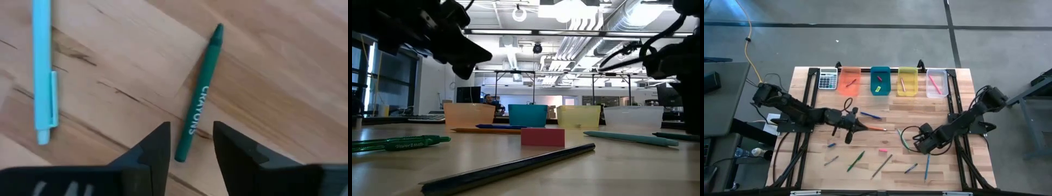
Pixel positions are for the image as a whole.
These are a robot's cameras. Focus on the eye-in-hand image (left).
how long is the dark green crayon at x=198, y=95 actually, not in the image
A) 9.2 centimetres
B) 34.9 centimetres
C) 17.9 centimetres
A
